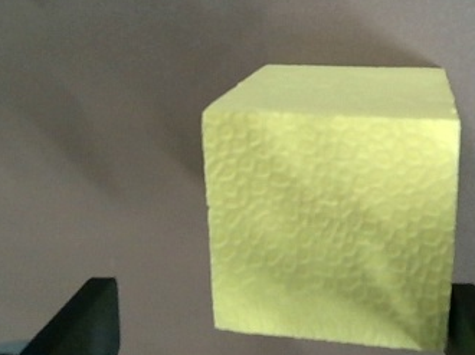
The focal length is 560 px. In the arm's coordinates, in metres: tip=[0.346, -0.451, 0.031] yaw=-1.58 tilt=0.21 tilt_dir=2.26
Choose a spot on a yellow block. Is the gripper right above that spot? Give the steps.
Yellow block: at (331, 206)
Spot straight below the gripper: (307, 246)
Gap right in the image: about 0.019 m
Gap up in the image: about 0.046 m
Image right, in the arm's axes = (cos(yaw), sin(yaw)) = (cos(-1.58), sin(-1.58)) = (-0.009, -1.000)
Image up, in the arm's axes = (-sin(yaw), cos(yaw)) = (1.000, -0.009)
Move = gap right * image right + gap up * image up = 0.019 * (-0.009, -1.000) + 0.046 * (1.000, -0.009) = (0.046, -0.019) m
Target = tip + move = (0.346, -0.451) + (0.046, -0.019) = (0.392, -0.470) m
Distance to move = sqrt(0.046^2 + (-0.019)^2) = 0.050 m
Lined up (within 0.02 m)? 0.050 >= 0.02, so no
